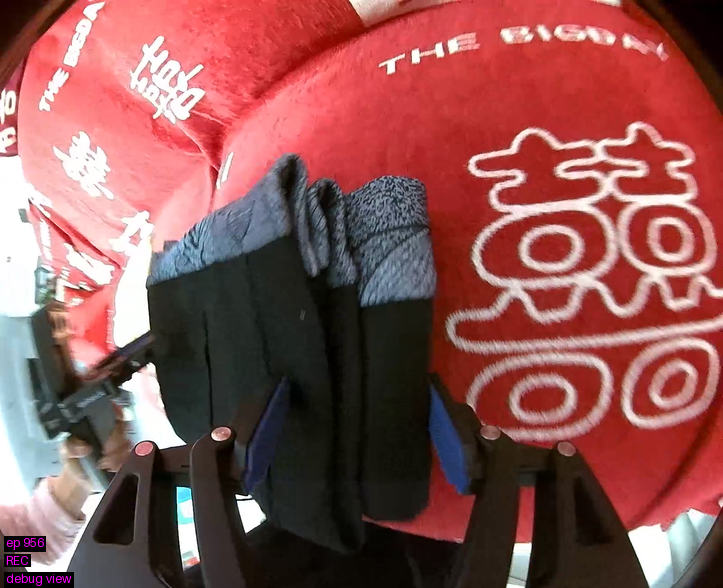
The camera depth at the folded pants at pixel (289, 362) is 4.4 inches.
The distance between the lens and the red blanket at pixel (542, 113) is 4.2 inches.
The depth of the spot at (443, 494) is 5.1 inches.
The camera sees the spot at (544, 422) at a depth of 4.2 inches.
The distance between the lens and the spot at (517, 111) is 4.6 inches.
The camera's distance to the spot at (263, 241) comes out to 4.1 inches.
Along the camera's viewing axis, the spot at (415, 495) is 4.1 inches out.
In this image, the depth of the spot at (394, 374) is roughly 4.1 inches.
